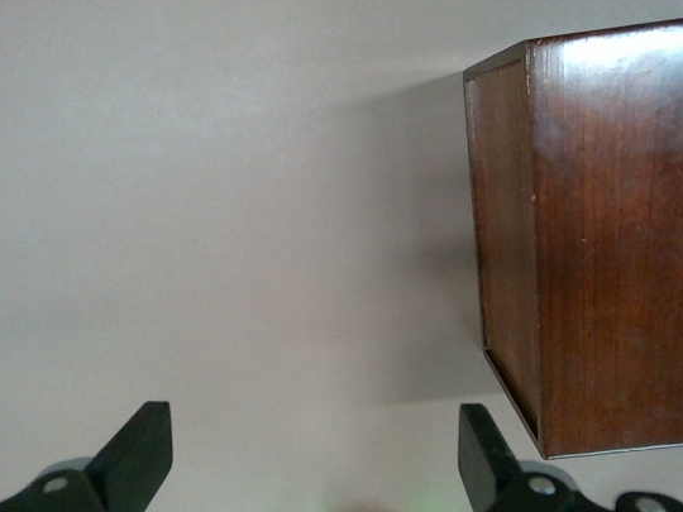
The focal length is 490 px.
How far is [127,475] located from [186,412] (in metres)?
0.582

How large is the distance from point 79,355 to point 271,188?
342mm

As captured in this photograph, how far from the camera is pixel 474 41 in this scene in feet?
1.756

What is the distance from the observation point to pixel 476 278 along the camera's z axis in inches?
23.82

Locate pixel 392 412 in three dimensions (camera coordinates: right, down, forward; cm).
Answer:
(6.8, 20.8, 65.5)

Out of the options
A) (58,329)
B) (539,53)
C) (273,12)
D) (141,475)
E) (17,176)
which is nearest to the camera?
(141,475)

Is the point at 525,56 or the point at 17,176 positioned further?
the point at 17,176

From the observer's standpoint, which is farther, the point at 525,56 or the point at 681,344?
the point at 681,344

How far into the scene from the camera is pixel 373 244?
1.962 feet

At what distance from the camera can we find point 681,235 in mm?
371

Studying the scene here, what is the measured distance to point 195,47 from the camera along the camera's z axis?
0.547 metres

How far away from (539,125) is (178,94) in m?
0.402

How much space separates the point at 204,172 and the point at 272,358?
0.251 m

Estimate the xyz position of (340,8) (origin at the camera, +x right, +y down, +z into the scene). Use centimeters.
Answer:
(-0.1, -27.3, 53.2)

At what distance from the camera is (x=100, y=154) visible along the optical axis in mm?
581

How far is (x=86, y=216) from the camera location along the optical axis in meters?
0.600

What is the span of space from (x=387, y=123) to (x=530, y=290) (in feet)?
0.861

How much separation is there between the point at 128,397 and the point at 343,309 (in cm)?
31.6

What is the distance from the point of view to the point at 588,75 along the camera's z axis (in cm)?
34.4

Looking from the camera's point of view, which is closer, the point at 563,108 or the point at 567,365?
the point at 563,108

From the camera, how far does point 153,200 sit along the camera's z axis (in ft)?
1.944

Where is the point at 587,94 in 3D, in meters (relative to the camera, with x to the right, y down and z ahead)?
(0.178, -0.117, 0.348)

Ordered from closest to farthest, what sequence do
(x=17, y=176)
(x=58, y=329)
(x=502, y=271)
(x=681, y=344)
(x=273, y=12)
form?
(x=681, y=344) < (x=502, y=271) < (x=273, y=12) < (x=17, y=176) < (x=58, y=329)
